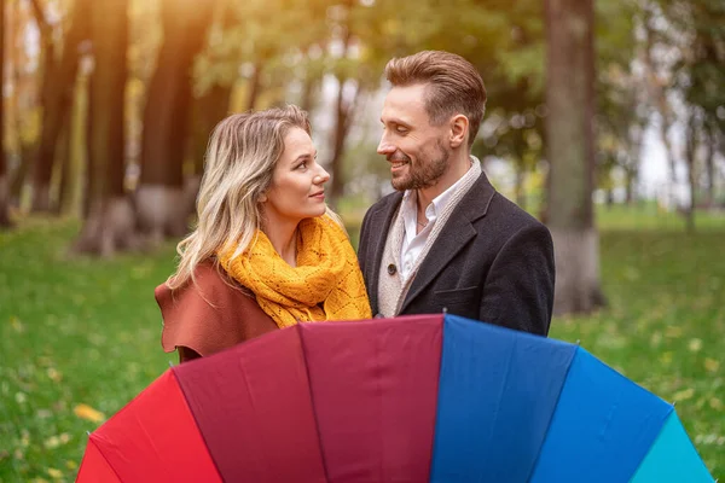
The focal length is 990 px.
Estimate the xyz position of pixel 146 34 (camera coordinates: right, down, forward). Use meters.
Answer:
(-8.11, -7.79, 37.03)

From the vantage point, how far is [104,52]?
64.5ft

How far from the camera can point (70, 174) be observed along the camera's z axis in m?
41.7

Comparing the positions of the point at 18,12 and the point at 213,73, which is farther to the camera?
the point at 18,12

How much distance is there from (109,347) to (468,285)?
8.14m

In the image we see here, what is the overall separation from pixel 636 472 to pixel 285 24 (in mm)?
18347

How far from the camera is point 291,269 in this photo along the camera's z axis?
3.29m

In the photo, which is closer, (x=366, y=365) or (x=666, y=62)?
(x=366, y=365)

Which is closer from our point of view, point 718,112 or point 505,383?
point 505,383

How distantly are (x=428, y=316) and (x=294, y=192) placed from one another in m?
1.04

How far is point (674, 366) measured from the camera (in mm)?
8867

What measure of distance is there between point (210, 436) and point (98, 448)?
337 mm

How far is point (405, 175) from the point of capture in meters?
3.50

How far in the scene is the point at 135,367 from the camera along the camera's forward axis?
945 centimetres

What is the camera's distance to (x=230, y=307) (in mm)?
3191

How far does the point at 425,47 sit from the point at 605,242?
770cm

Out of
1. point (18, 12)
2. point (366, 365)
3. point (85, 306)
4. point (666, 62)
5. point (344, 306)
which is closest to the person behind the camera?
point (366, 365)

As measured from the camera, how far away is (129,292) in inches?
599

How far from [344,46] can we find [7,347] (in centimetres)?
1596

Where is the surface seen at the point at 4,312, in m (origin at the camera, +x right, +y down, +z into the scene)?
(-4.61, 0.91, 12.67)

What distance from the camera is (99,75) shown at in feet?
64.4

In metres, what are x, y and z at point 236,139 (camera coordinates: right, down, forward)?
(-0.43, -0.35, 3.39)

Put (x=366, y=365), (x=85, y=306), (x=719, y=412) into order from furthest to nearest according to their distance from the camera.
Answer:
(x=85, y=306)
(x=719, y=412)
(x=366, y=365)
